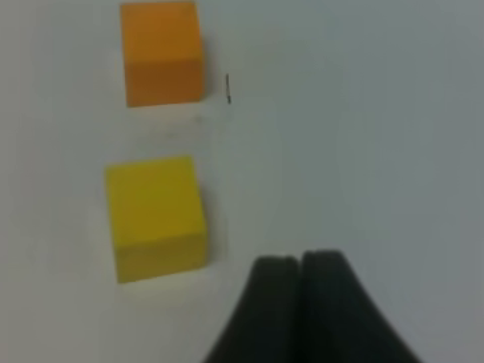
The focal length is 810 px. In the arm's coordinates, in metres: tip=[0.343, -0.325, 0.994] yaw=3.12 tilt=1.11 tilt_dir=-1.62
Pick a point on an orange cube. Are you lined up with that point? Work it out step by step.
Orange cube: pixel (161, 51)
Going straight down, the gripper lands: below the picture
Gap right in the picture ~ -0.036 m
Gap up in the picture ~ 0.234 m
Picture right, in the arm's axes = (cos(yaw), sin(yaw)) = (cos(3.12), sin(3.12)) = (-1.000, 0.022)
Picture up, in the arm's axes = (-sin(yaw), cos(yaw)) = (-0.022, -1.000)
Move = gap right * picture right + gap up * picture up = -0.036 * (-1.000, 0.022) + 0.234 * (-0.022, -1.000) = (0.031, -0.235) m
New position = tip + move = (0.343, -0.325) + (0.031, -0.235) = (0.374, -0.560) m
Length of the move = sqrt(0.031**2 + (-0.235)**2) = 0.237 m
Lined up (within 0.02 m)? 0.237 >= 0.02, so no
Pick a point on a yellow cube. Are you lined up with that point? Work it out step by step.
Yellow cube: pixel (154, 217)
Going straight down, the gripper lands: below the picture
Gap right in the picture ~ -0.033 m
Gap up in the picture ~ 0.139 m
Picture right, in the arm's axes = (cos(yaw), sin(yaw)) = (cos(3.12), sin(3.12)) = (-1.000, 0.022)
Picture up, in the arm's axes = (-sin(yaw), cos(yaw)) = (-0.022, -1.000)
Move = gap right * picture right + gap up * picture up = -0.033 * (-1.000, 0.022) + 0.139 * (-0.022, -1.000) = (0.030, -0.140) m
New position = tip + move = (0.343, -0.325) + (0.030, -0.140) = (0.373, -0.465) m
Length of the move = sqrt(0.030**2 + (-0.140)**2) = 0.143 m
Lined up (within 0.02 m)? 0.143 >= 0.02, so no
